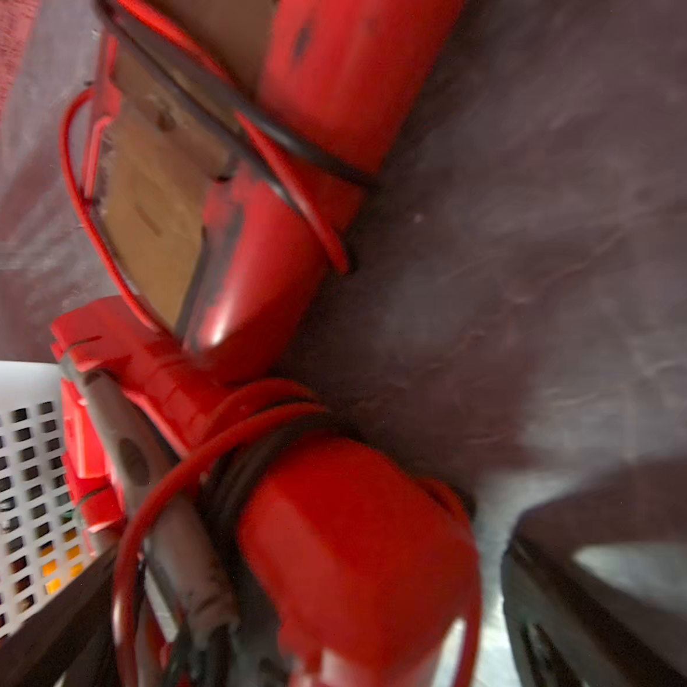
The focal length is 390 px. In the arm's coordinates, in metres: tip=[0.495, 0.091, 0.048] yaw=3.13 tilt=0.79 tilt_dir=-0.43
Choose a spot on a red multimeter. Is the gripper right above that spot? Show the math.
Red multimeter: pixel (343, 502)
Going straight down, the gripper lands at: (317, 565)
Gap right in the picture ≈ 0.013 m
Gap up in the picture ≈ 0.023 m
Picture right, in the arm's axes = (cos(yaw), sin(yaw)) = (cos(3.13), sin(3.13)) = (-1.000, 0.012)
Picture up, in the arm's axes = (-sin(yaw), cos(yaw)) = (-0.012, -1.000)
Move = gap right × picture right + gap up × picture up = 0.013 × (-1.000, 0.012) + 0.023 × (-0.012, -1.000) = (-0.013, -0.023) m
Goal = tip + move = (0.495, 0.091) + (-0.013, -0.023) = (0.482, 0.068) m
Distance to move = √((-0.013)² + (-0.023)²) = 0.026 m
Lined up (within 0.02 m)? 0.026 ≥ 0.02, so no
